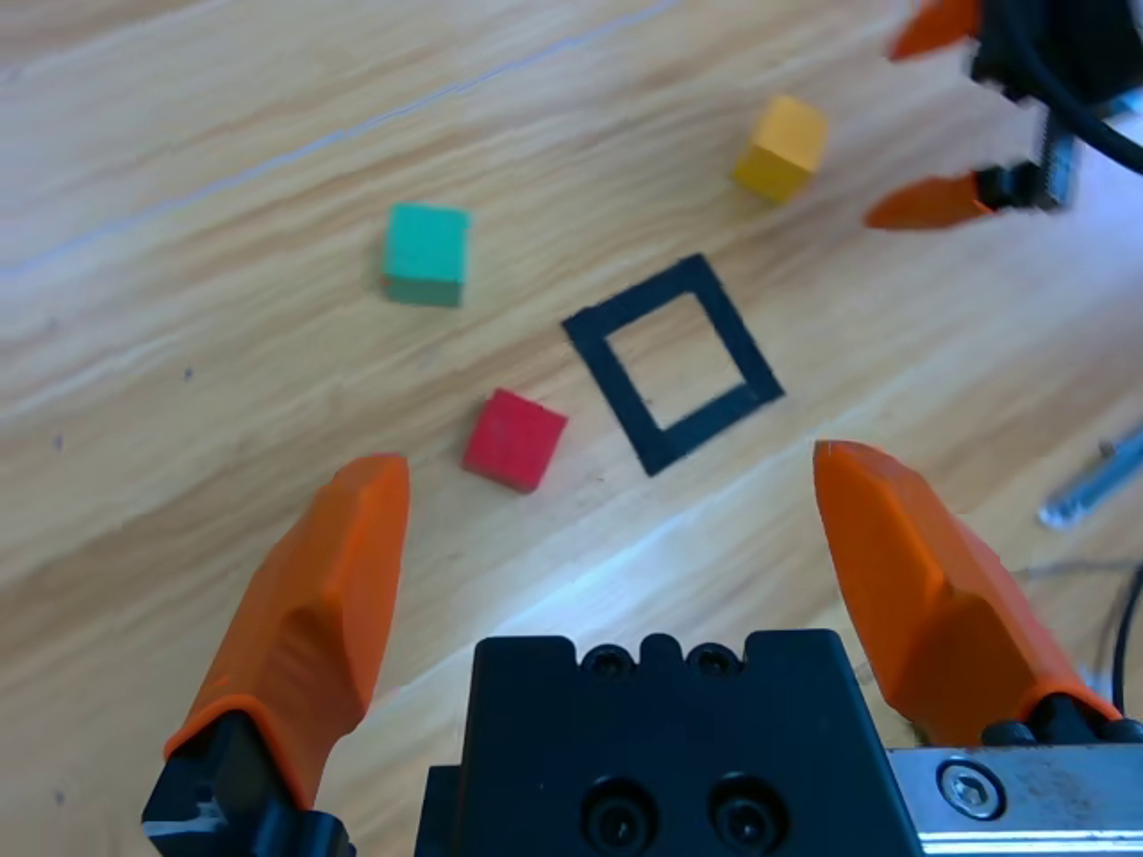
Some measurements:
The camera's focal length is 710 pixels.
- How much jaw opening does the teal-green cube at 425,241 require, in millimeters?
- In reality, the teal-green cube at 425,241 is 39 mm wide.
